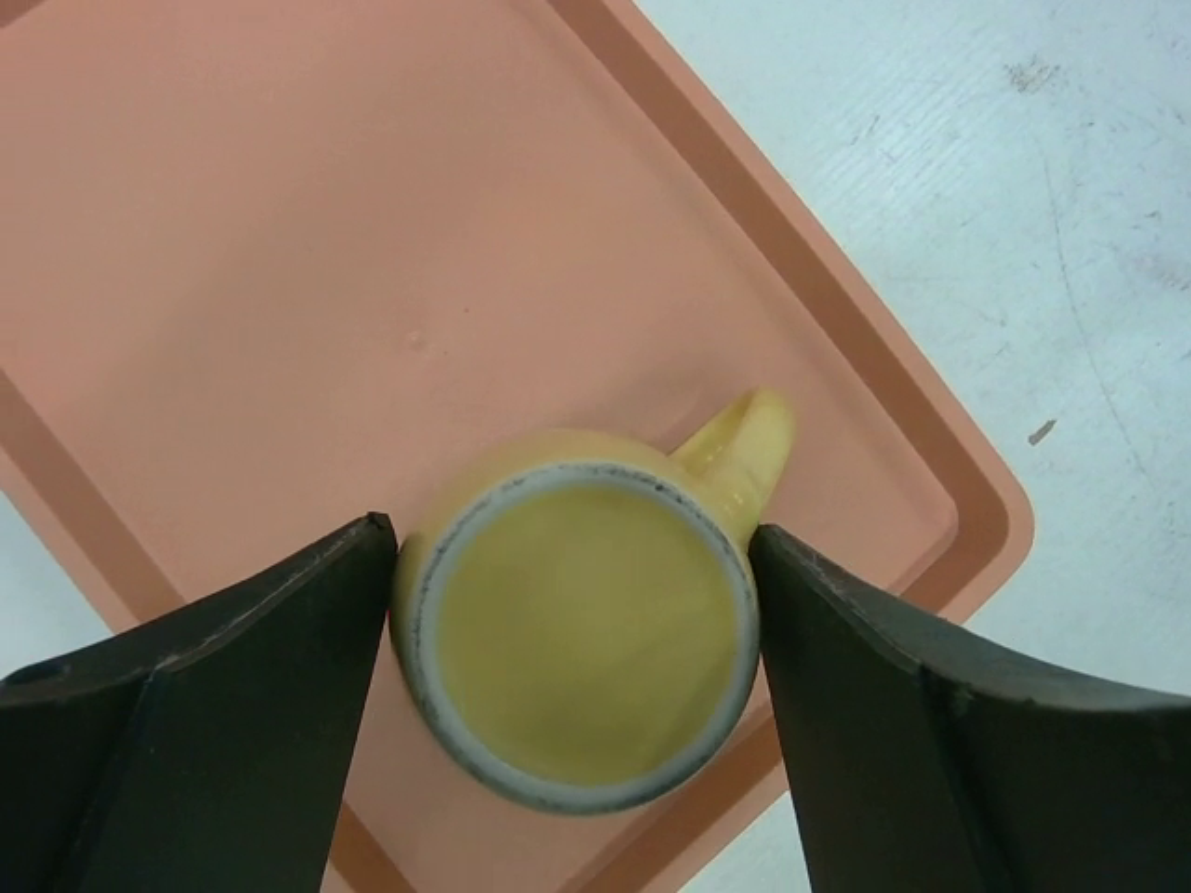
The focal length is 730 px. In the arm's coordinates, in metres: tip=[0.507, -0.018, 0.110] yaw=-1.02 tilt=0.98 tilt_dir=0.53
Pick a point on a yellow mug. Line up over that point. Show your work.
Yellow mug: pixel (577, 627)
Spot straight below the gripper: (567, 539)
Error right in the image ≈ 0.003 m
Error up in the image ≈ -0.014 m
Image right, in the arm's axes = (cos(yaw), sin(yaw)) = (cos(-1.02), sin(-1.02)) = (0.523, -0.852)
Image up, in the arm's axes = (-sin(yaw), cos(yaw)) = (0.852, 0.523)
Move = error right · image right + error up · image up = 0.003 · (0.523, -0.852) + (-0.014) · (0.852, 0.523) = (-0.010, -0.010) m
Goal = tip + move = (0.507, -0.018) + (-0.010, -0.010) = (0.497, -0.028) m
Distance to move = √((-0.010)² + (-0.010)²) = 0.014 m
Lined up before the move (within 0.02 m)? 0.014 < 0.02, so yes
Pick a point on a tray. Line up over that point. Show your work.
Tray: pixel (328, 246)
Spot straight below the gripper: (567, 539)
Error right in the image ≈ -0.077 m
Error up in the image ≈ 0.090 m
Image right, in the arm's axes = (cos(yaw), sin(yaw)) = (cos(-1.02), sin(-1.02)) = (0.523, -0.852)
Image up, in the arm's axes = (-sin(yaw), cos(yaw)) = (0.852, 0.523)
Move = error right · image right + error up · image up = -0.077 · (0.523, -0.852) + 0.090 · (0.852, 0.523) = (0.036, 0.113) m
Goal = tip + move = (0.507, -0.018) + (0.036, 0.113) = (0.543, 0.095) m
Distance to move = √(0.036² + 0.113²) = 0.119 m
Lined up before the move (within 0.02 m)? 0.119 ≥ 0.02, so no
